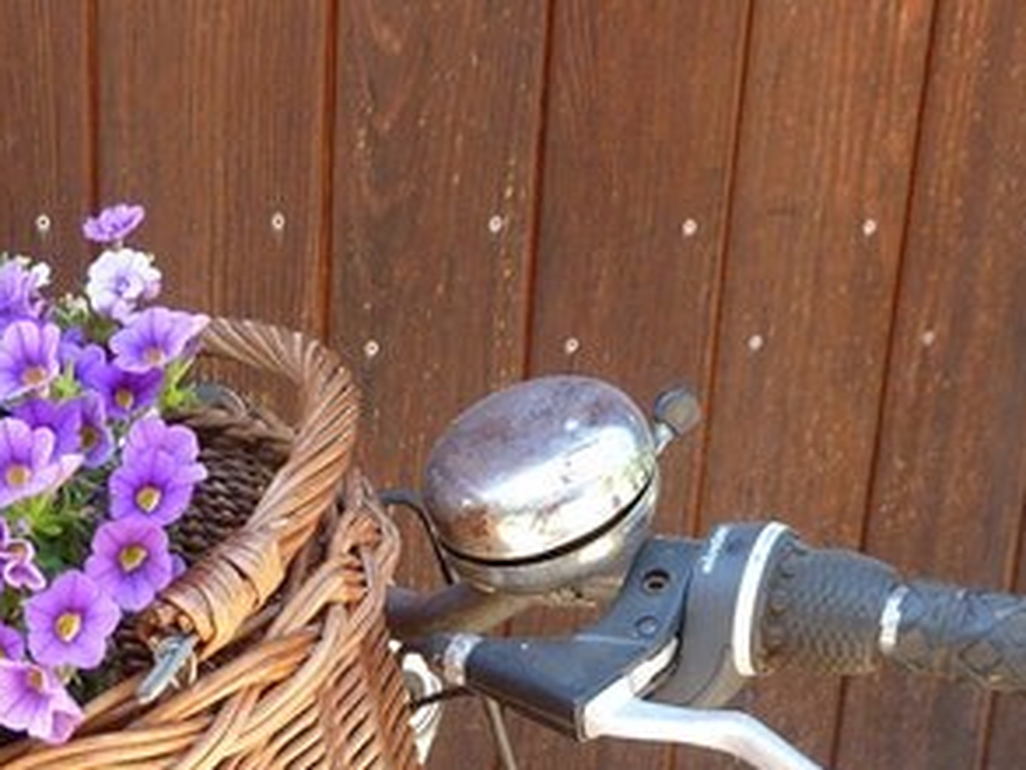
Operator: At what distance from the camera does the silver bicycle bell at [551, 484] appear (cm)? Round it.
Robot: 93
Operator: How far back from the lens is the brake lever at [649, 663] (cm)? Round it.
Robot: 95
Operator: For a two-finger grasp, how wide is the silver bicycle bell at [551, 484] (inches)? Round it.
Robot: 3
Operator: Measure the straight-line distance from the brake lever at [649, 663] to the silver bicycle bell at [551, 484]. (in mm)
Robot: 73
